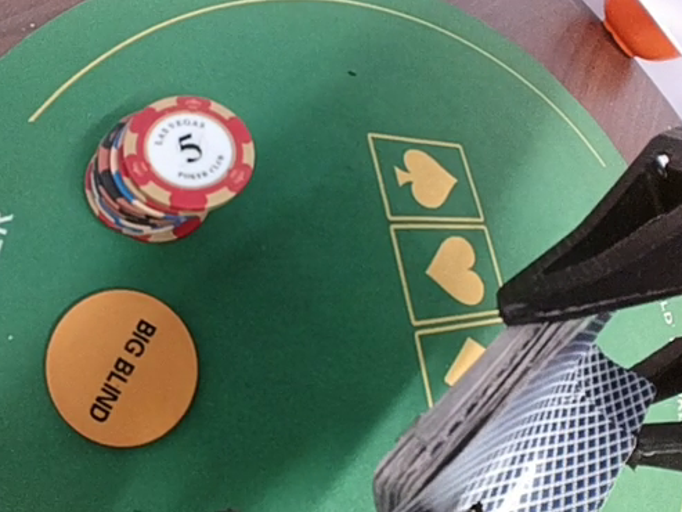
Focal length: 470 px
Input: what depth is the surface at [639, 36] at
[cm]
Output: Approx. 38.7 centimetres
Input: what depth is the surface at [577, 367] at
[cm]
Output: Approx. 10.2 centimetres
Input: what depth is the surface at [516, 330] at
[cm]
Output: Approx. 11.3 centimetres
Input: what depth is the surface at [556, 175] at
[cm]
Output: Approx. 26.2 centimetres
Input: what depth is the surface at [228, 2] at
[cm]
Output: Approx. 20.4 centimetres
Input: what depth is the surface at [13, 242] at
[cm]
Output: Approx. 12.9 centimetres
